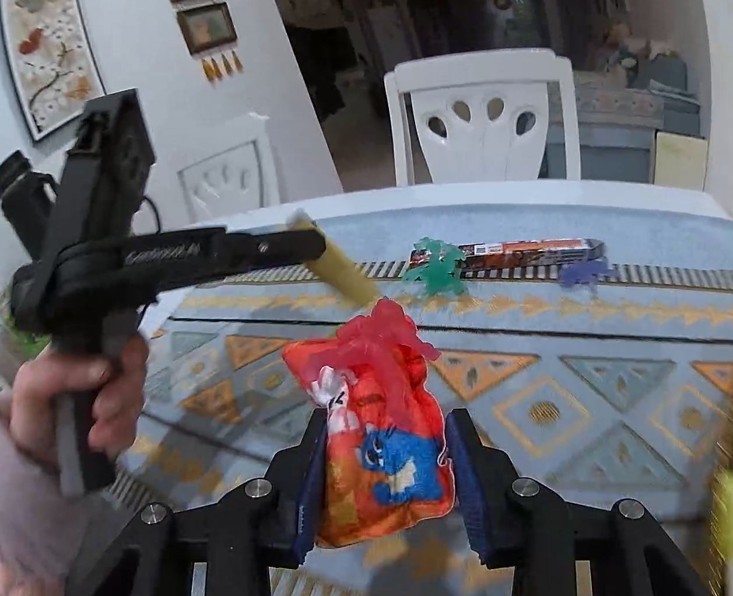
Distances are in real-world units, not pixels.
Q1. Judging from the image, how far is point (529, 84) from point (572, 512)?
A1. roughly 26.9 in

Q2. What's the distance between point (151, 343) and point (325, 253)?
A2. roughly 12.5 in

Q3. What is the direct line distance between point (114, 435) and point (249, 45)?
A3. roughly 60.5 in

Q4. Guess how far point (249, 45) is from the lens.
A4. roughly 45.4 in

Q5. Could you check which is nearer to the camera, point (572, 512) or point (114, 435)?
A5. point (572, 512)

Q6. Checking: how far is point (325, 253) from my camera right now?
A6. roughly 8.3 in

